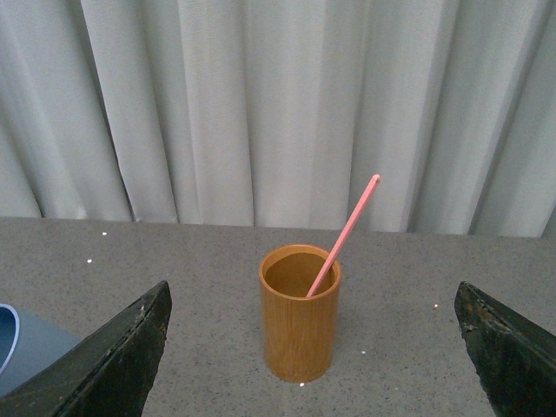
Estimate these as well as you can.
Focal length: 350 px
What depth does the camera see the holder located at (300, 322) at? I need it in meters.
0.326 m

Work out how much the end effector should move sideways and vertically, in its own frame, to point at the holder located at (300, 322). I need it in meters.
0.012 m right, 0.183 m down

